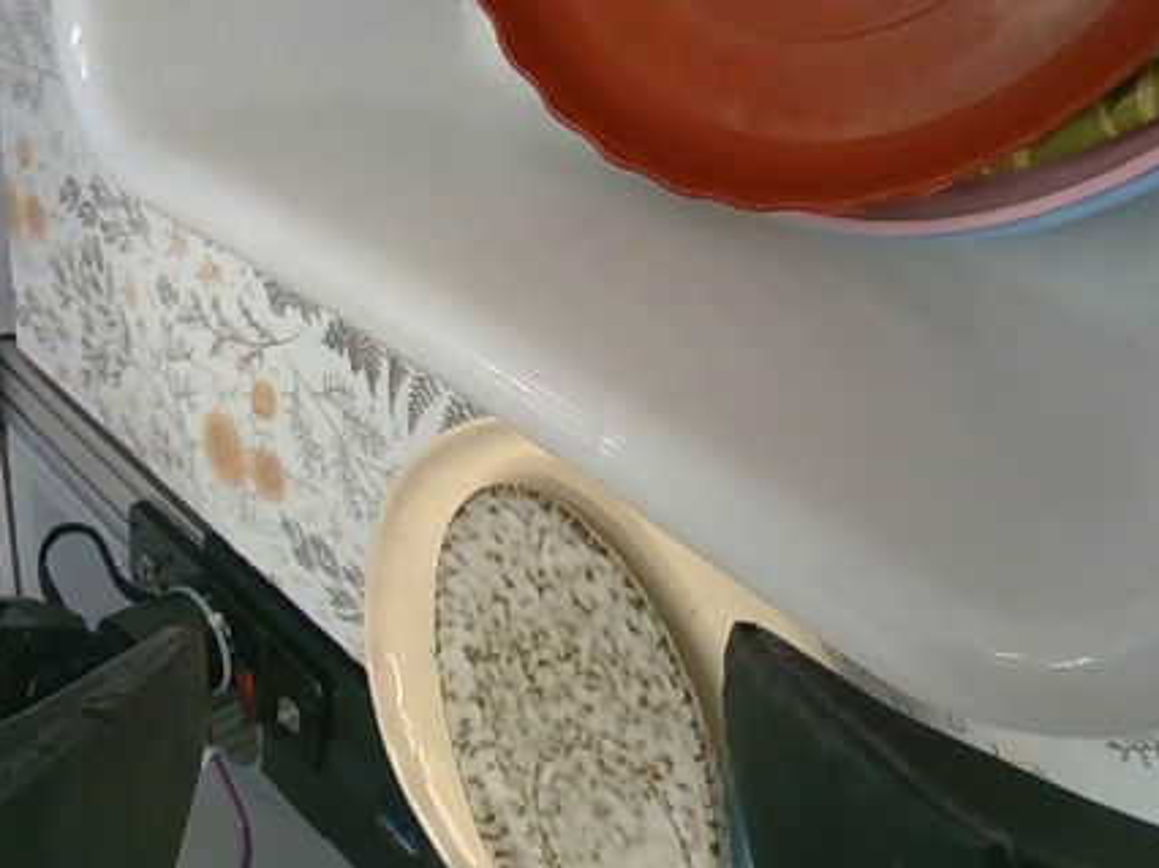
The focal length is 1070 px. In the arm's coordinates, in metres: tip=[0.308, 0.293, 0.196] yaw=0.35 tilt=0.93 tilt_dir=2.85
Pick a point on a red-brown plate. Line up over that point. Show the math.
Red-brown plate: at (774, 25)
Going straight down, the gripper lands at: (685, 551)
Offset right in the image ≈ -0.045 m, after correcting for the viewing angle (in raw pixels, the point is right of the landing spot)
Offset up in the image ≈ 0.087 m
Image right, in the arm's axes = (cos(yaw), sin(yaw)) = (cos(0.35), sin(0.35)) = (0.939, 0.343)
Image up, in the arm's axes = (-sin(yaw), cos(yaw)) = (-0.343, 0.939)
Move = offset right × image right + offset up × image up = -0.045 × (0.939, 0.343) + 0.087 × (-0.343, 0.939) = (-0.072, 0.066) m
New position = tip + move = (0.308, 0.293) + (-0.072, 0.066) = (0.236, 0.359) m
Distance to move = √((-0.072)² + 0.066²) = 0.098 m
Lined up before the move (within 0.02 m)? 0.098 ≥ 0.02, so no
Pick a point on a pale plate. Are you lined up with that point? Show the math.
Pale plate: at (700, 602)
Going straight down, the gripper lands at: (685, 551)
Offset right in the image ≈ -0.052 m
Offset up in the image ≈ -0.055 m
Image right, in the arm's axes = (cos(yaw), sin(yaw)) = (cos(0.35), sin(0.35)) = (0.939, 0.343)
Image up, in the arm's axes = (-sin(yaw), cos(yaw)) = (-0.343, 0.939)
Move = offset right × image right + offset up × image up = -0.052 × (0.939, 0.343) + (-0.055) × (-0.343, 0.939) = (-0.030, -0.069) m
New position = tip + move = (0.308, 0.293) + (-0.030, -0.069) = (0.278, 0.224) m
Distance to move = √((-0.030)² + (-0.069)²) = 0.075 m
Lined up (within 0.02 m)? 0.075 ≥ 0.02, so no
